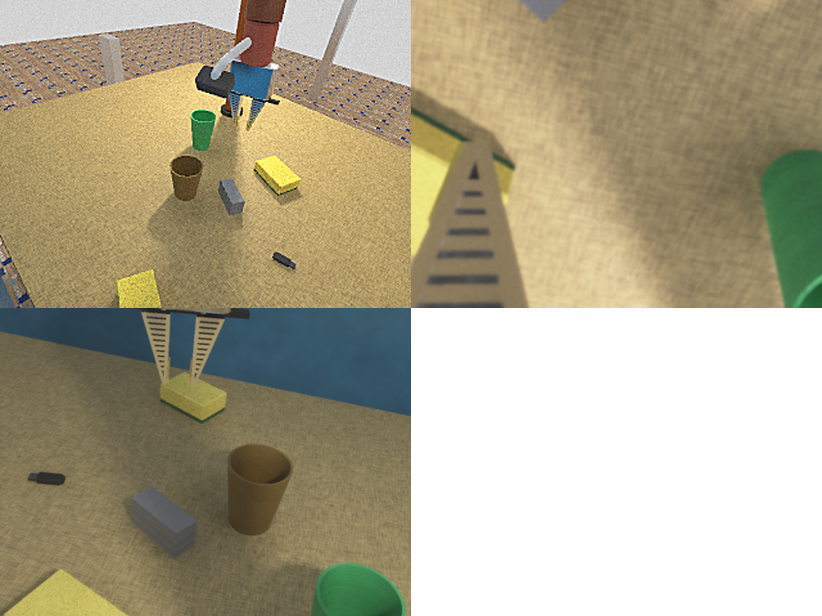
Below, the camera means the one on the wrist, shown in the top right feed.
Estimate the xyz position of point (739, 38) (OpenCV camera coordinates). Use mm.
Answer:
(72, -67, 334)

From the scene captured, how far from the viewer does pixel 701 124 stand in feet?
1.199

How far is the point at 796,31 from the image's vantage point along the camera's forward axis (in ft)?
1.092

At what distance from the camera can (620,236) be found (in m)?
0.414

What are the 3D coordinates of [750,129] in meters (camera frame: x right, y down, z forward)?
(0.085, -0.015, 0.368)

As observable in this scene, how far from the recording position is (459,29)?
0.330 m

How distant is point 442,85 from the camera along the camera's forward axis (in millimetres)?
349

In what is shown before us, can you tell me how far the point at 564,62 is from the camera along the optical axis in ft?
1.120

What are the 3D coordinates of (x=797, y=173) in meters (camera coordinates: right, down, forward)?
(0.110, 0.012, 0.354)

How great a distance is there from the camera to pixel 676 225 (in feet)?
1.344

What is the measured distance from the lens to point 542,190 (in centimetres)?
39.2

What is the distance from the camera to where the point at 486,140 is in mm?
370
